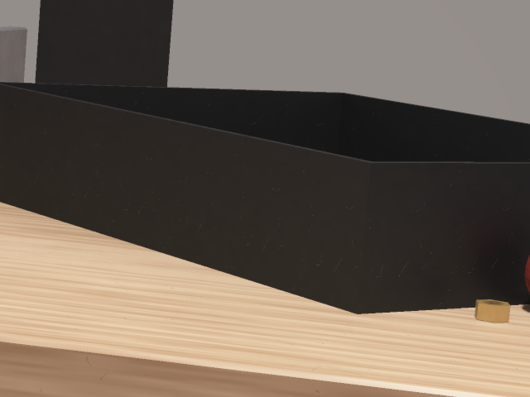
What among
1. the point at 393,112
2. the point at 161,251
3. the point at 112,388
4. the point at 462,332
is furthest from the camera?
the point at 393,112

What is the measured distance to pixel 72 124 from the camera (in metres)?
1.150

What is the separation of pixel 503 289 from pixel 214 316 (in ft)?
0.569

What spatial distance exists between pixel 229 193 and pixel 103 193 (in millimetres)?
130

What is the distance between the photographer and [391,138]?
1.366m

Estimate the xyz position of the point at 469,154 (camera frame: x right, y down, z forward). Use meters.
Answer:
(0.140, -0.030, 1.299)

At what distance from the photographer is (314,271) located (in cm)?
95.9

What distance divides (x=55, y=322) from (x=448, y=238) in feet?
0.719

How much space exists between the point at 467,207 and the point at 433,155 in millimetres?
368

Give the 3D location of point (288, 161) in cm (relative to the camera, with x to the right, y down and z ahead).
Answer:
(1.2, -1.9, 97.5)

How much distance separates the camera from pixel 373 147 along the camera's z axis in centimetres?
138.3

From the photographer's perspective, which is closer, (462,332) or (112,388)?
(112,388)

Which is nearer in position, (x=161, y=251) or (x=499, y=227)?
(x=499, y=227)

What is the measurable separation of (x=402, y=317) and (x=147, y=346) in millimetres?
166

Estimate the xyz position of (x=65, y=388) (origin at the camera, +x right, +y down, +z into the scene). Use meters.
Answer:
(-0.085, 0.081, 0.808)

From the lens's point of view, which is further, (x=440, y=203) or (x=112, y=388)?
(x=440, y=203)

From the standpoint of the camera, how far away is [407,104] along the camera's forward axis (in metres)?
1.351

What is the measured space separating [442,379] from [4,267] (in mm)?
282

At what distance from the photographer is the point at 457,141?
130.9 centimetres

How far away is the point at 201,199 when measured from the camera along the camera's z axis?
3.410ft

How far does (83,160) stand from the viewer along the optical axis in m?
1.140

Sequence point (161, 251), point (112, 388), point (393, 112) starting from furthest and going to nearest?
point (393, 112), point (161, 251), point (112, 388)

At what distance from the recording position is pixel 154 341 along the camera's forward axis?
826 millimetres
